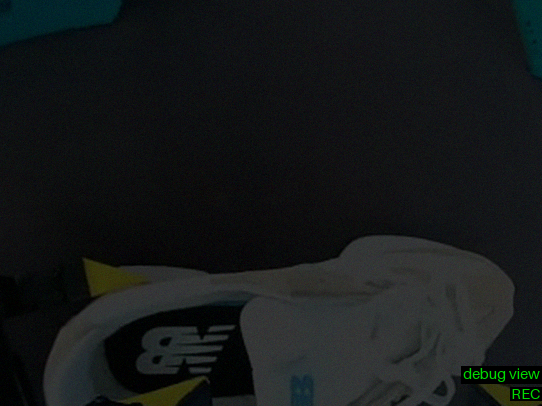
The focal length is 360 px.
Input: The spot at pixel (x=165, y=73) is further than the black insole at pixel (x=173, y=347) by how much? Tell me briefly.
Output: The spot at pixel (x=165, y=73) sits 6.0 cm further back.
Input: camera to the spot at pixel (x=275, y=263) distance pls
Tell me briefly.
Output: The depth is 24.1 cm.
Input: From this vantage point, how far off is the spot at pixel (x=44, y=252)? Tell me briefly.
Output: It's roughly 22.1 cm from the lens.
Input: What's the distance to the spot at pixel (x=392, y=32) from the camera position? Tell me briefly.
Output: Close to 27.8 cm.
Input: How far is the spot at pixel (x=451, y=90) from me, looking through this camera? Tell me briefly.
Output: Maybe 27.9 cm.
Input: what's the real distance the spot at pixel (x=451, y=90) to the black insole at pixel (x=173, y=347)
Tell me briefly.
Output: 29.8 cm or so.
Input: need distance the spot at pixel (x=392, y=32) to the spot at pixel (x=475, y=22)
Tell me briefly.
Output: It comes to 11.2 cm.
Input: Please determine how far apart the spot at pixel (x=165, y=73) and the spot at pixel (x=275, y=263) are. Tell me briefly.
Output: I'd say 16.2 cm.
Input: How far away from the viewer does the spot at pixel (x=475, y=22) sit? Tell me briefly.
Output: Depth: 29.6 cm.
